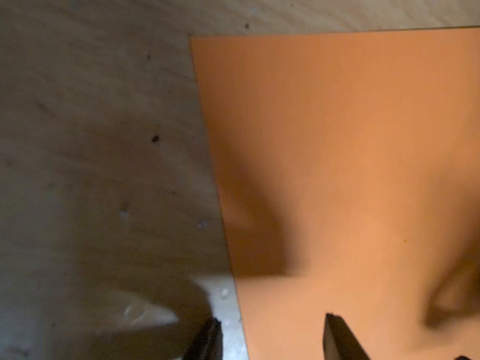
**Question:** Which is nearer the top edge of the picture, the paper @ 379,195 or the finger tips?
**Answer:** the paper @ 379,195

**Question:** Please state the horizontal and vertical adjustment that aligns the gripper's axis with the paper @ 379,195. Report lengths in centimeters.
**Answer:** right by 5.1, up by 2.3

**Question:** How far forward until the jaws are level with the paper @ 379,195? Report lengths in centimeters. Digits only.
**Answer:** 4.8

